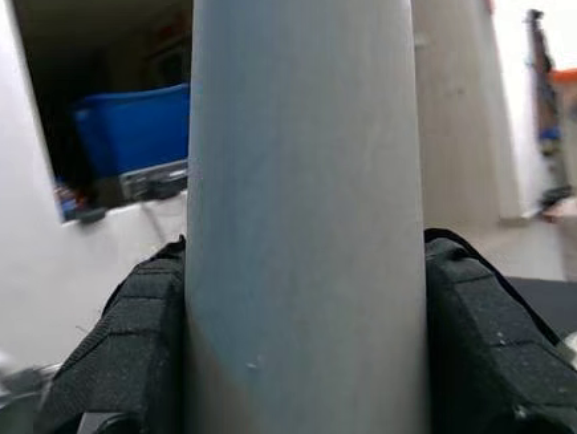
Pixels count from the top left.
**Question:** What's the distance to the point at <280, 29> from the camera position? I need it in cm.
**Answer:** 7.0 cm

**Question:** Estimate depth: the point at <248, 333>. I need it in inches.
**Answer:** 2.8 in

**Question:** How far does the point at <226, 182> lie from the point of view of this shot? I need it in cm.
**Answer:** 7.2 cm

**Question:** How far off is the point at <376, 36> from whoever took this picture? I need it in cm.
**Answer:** 7.2 cm

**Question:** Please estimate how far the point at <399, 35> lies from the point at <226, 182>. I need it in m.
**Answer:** 0.031 m

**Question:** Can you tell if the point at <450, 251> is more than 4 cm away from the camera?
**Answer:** Yes

